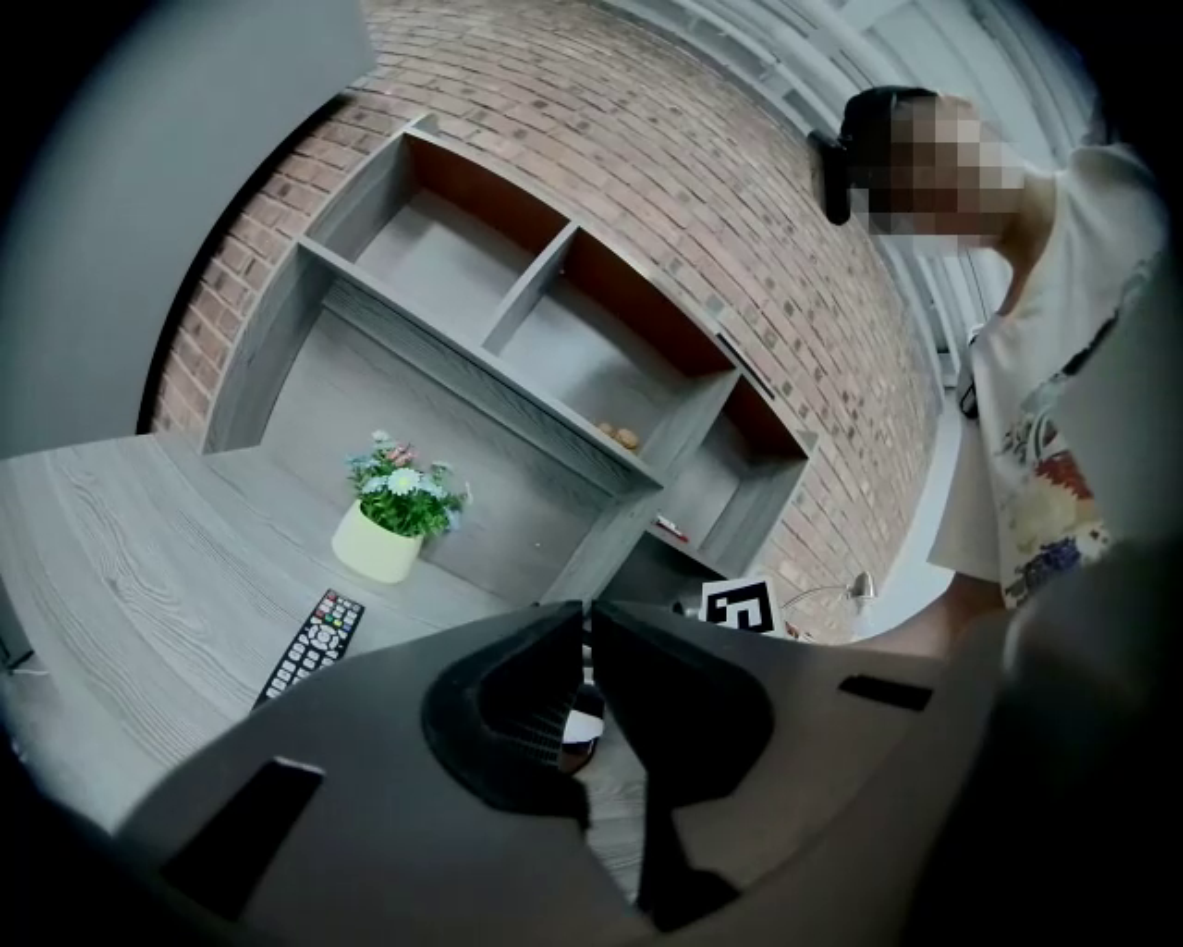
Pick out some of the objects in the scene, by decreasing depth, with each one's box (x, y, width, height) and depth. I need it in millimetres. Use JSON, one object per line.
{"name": "gray wooden shelf", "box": [205, 122, 601, 479], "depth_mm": 346}
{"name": "potted flower plant", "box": [333, 431, 138, 153], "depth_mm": 324}

